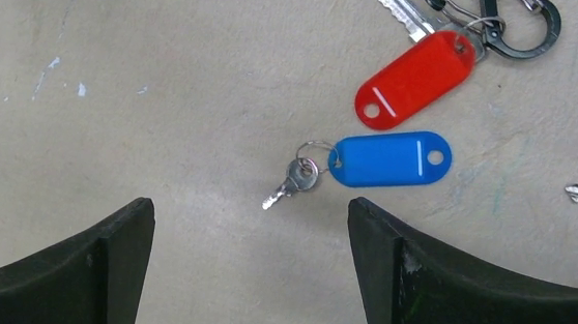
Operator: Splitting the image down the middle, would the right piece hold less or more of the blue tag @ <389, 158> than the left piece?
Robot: More.
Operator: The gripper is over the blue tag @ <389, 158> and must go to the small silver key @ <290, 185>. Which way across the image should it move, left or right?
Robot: Left.
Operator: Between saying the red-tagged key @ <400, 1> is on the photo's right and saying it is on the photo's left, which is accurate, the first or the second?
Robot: The first.
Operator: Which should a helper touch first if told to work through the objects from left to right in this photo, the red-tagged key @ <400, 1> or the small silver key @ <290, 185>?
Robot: The small silver key.
